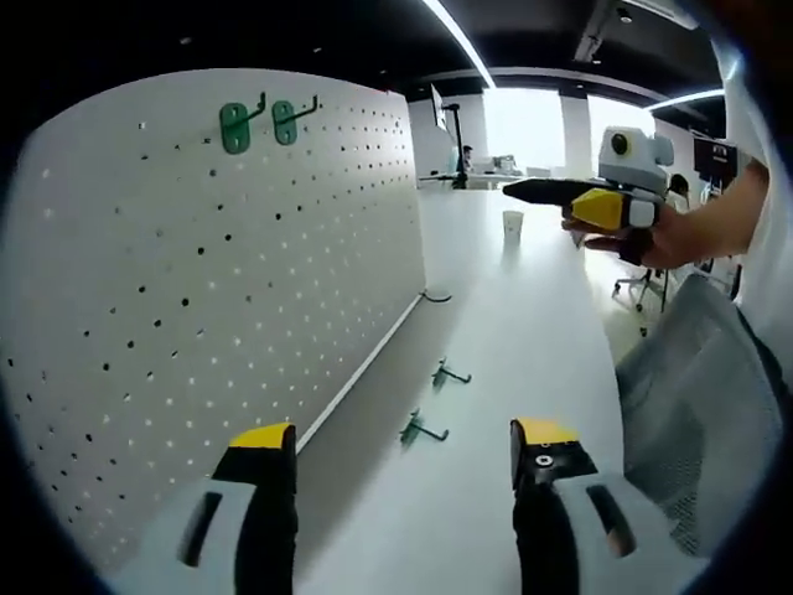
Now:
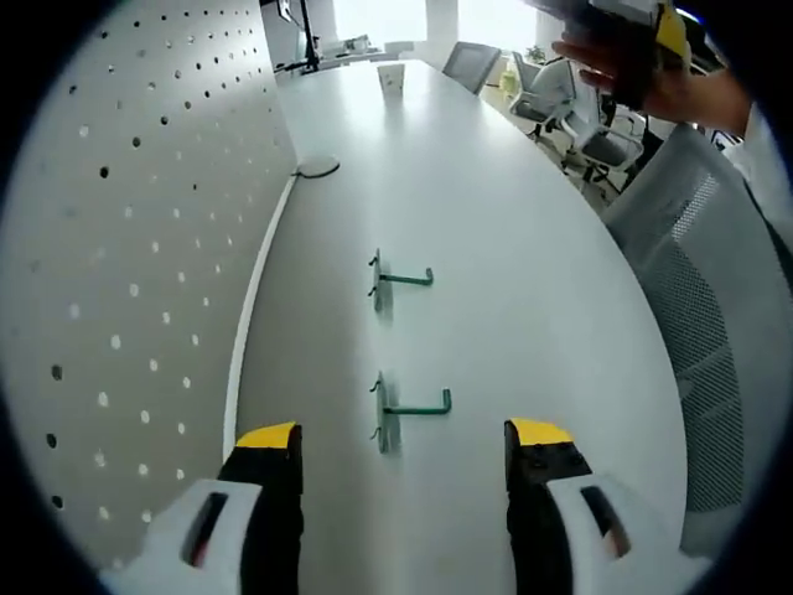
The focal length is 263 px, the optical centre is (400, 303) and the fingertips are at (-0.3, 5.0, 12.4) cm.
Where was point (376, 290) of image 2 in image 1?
[436, 375]
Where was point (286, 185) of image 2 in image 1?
[413, 300]
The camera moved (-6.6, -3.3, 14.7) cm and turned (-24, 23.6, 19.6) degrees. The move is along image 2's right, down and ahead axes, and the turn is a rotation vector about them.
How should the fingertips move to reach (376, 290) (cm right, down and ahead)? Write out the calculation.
Match in image 1: (436, 375)
Lens distortion: too large to triangulate
Depth ≈ 17.0 cm
Right of the camera = (x - centre x) · depth / focal length = (376 - 400) · 17.0 / 263 = -1.6 cm
Down from the camera = (y - centre y) · depth / focal length = (290 - 303) · 17.0 / 263 = -0.8 cm
Offset = (right, down, depth) - fingertips = (-1.6, -0.8, 17.0) - (-0.3, 5.0, 12.4) = (-1.3, -5.8, 4.6) cm
If I closed now, would that point be between the fingertips? no
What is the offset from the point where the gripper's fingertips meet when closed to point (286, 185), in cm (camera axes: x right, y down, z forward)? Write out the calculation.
Match in image 1: (413, 300)
Lens distortion: too large to triangulate
Depth ≈ 26.2 cm
Right of the camera ≈ -13.2 cm
Down from the camera ≈ -13.7 cm
Offset = (right, down, depth) - fingertips = (-13.2, -13.7, 26.2) - (-0.3, 5.0, 12.4) = (-12.9, -18.7, 13.8) cm
If I closed now, would that point be between the fingertips? no
